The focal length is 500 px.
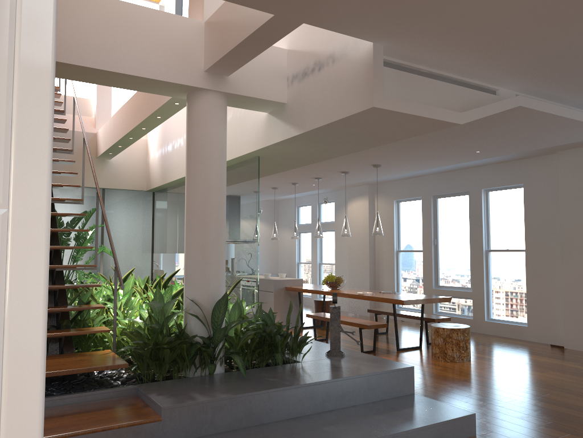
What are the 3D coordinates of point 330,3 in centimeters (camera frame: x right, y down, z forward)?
(22, -123, 287)

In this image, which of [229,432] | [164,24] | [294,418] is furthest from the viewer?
[164,24]

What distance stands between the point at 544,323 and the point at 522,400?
326 centimetres

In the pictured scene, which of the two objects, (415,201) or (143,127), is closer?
(143,127)

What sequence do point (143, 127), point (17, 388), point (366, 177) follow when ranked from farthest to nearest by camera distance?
1. point (366, 177)
2. point (143, 127)
3. point (17, 388)

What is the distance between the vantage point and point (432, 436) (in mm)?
3368

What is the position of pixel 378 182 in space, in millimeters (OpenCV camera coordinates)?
(1741, -736, 10122)

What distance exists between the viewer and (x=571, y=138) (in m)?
5.45

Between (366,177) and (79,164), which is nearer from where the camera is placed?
(79,164)

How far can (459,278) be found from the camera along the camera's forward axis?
8.66 meters

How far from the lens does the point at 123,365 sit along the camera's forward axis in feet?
11.4

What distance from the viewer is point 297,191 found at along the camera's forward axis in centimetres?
1023

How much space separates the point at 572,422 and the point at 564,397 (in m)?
0.72

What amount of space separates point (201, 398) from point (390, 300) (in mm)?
3815

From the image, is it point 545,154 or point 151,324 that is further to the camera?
point 545,154

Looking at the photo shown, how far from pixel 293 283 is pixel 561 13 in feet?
21.5

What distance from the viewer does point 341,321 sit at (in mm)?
6816

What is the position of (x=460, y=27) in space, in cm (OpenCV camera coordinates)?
(106, -120, 317)

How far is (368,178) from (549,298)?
3243 mm

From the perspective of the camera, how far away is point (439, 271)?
9051mm

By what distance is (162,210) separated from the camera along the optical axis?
25.2 feet

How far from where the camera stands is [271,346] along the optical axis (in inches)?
166

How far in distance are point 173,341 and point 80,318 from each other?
1.19m
